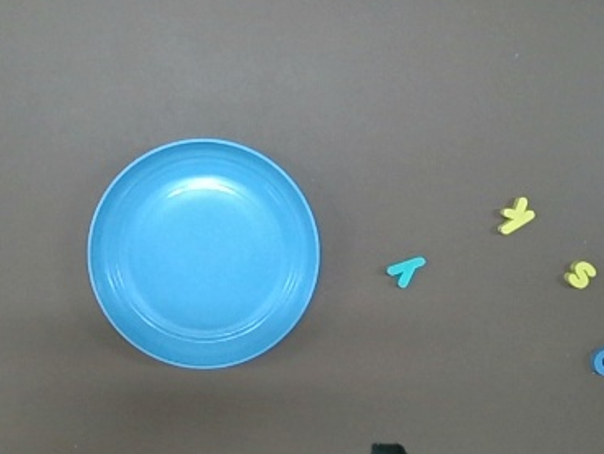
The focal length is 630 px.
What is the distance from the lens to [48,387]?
547 mm

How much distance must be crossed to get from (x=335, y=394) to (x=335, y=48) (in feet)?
1.02

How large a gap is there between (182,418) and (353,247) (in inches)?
8.62

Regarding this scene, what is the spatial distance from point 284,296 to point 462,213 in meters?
0.18

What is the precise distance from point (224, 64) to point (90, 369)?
0.974 ft

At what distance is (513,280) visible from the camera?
0.60m

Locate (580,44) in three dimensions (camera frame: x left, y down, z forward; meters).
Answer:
(-0.245, -0.162, 0.591)

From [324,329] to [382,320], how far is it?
0.05 metres

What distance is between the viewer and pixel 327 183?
0.57m

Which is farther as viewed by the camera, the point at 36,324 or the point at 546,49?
the point at 546,49

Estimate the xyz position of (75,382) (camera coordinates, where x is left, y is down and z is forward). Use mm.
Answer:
(204, 141, 550)

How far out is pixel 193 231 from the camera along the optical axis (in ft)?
1.80

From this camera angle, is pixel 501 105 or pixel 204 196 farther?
pixel 501 105

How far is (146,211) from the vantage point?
0.54 metres

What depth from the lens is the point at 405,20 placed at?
0.57 meters

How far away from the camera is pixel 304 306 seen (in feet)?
1.80

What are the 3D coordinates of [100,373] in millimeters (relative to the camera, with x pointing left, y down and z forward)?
(182, 132, 553)

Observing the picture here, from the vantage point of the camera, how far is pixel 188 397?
22.27 inches

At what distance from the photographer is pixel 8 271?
53.5 cm

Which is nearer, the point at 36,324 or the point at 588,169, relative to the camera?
the point at 36,324

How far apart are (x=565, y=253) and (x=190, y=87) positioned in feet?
1.21
